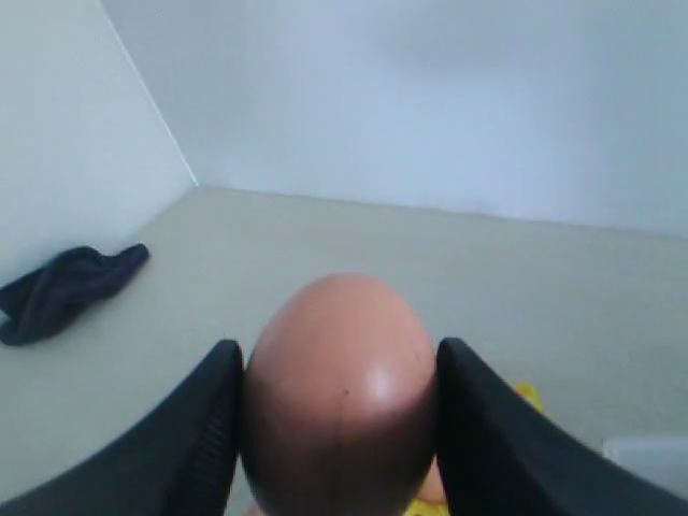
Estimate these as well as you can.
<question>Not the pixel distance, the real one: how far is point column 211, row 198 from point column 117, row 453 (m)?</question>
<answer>0.840 m</answer>
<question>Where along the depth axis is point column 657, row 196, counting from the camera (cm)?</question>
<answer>47.4 cm</answer>
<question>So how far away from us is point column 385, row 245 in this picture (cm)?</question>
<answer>61.7 cm</answer>
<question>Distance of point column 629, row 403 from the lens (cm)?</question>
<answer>37.0 cm</answer>
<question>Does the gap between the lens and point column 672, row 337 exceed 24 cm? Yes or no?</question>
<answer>Yes</answer>
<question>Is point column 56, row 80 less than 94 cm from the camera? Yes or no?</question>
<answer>Yes</answer>
